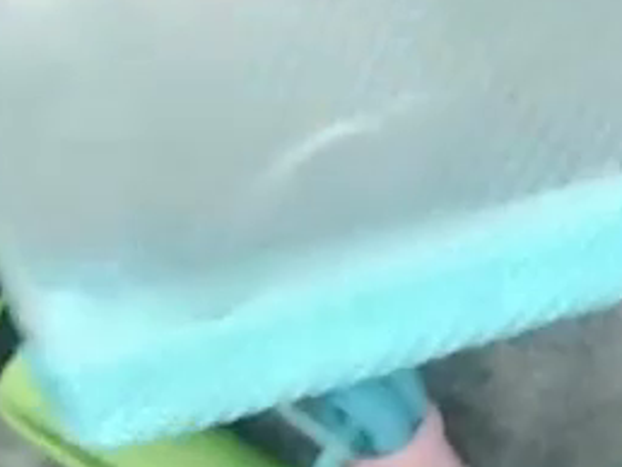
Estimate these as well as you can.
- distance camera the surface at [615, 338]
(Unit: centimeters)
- 14.1 centimeters
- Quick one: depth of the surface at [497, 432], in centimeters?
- 14.5 centimeters
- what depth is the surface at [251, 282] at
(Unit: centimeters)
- 14.0 centimeters
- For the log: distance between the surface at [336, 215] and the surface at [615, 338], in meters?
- 0.041 meters
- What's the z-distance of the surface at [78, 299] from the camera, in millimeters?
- 141 millimeters
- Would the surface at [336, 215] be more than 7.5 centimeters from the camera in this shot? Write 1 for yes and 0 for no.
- 1
